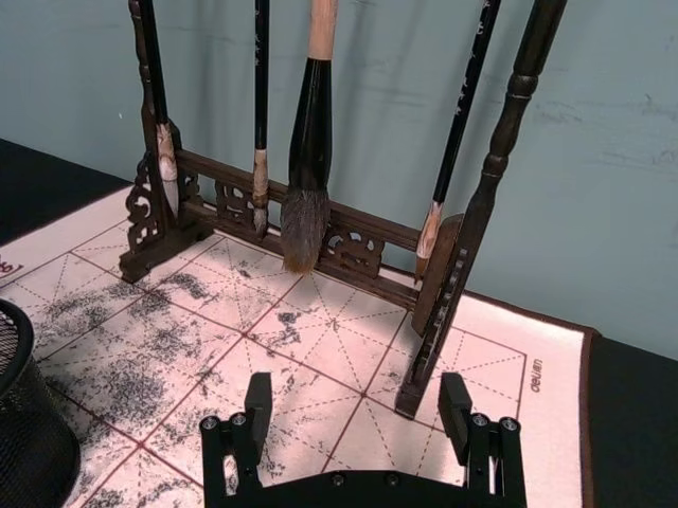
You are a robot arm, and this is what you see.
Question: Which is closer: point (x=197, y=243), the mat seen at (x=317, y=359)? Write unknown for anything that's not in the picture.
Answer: the mat seen at (x=317, y=359)

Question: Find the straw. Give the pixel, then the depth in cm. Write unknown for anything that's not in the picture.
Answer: unknown

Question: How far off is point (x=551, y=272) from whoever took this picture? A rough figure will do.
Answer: around 36 cm

